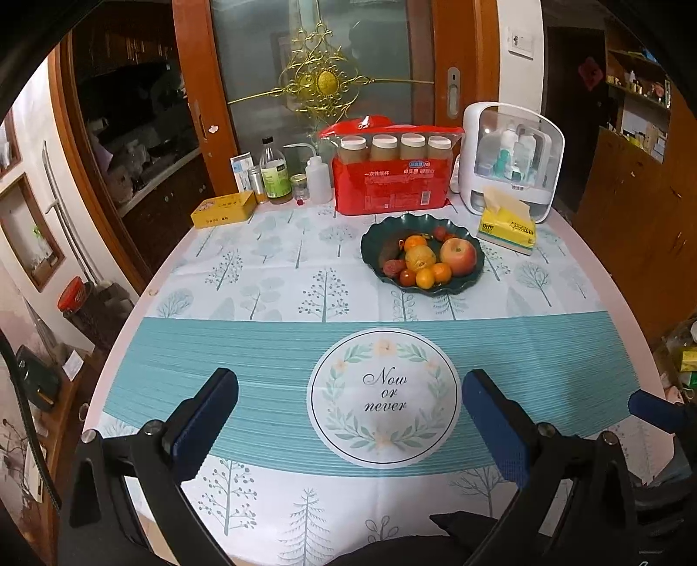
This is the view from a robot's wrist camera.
For this image, determine the depth of the spot at [348, 291].
Answer:
About 46.6 cm from the camera.
the spot at [175, 140] or the spot at [289, 245] nearer to camera
Answer:
It looks like the spot at [289, 245] is nearer.
Can you estimate how far the spot at [348, 291] is from the spot at [313, 387]?
Answer:
18.4 cm
Are the camera and the spot at [130, 366] separated by more than 70 cm?
Answer:
no
Checking: how far is the spot at [179, 465] from my camera right now?
Answer:
The spot at [179, 465] sits about 5.5 cm away.
At what distance from the camera does the spot at [149, 255] appear?
Answer:
Around 121.7 cm.
